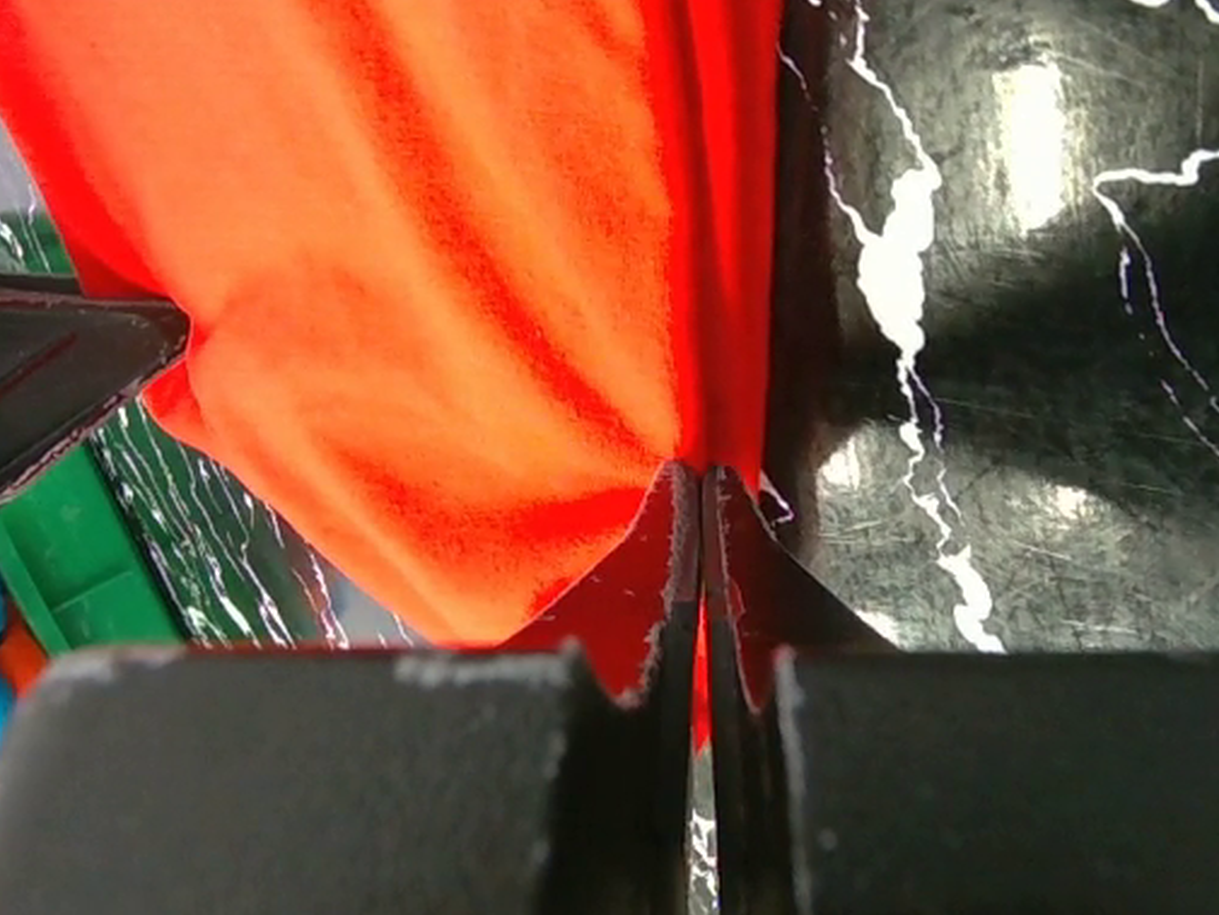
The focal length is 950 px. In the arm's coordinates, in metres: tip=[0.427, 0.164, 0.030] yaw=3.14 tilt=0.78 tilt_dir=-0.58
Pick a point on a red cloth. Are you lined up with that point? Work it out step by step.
Red cloth: pixel (377, 66)
Spot straight below the gripper: (762, 441)
Offset right in the picture ≈ -0.076 m
Offset up in the picture ≈ 0.056 m
Picture right, in the arm's axes = (cos(yaw), sin(yaw)) = (cos(3.14), sin(3.14)) = (-1.000, 0.002)
Picture up, in the arm's axes = (-sin(yaw), cos(yaw)) = (-0.002, -1.000)
Move = offset right × picture right + offset up × picture up = -0.076 × (-1.000, 0.002) + 0.056 × (-0.002, -1.000) = (0.076, -0.056) m
New position = tip + move = (0.427, 0.164) + (0.076, -0.056) = (0.503, 0.108) m
Length of the move = √(0.076² + (-0.056)²) = 0.094 m
Lined up (within 0.02 m)? 0.094 ≥ 0.02, so no
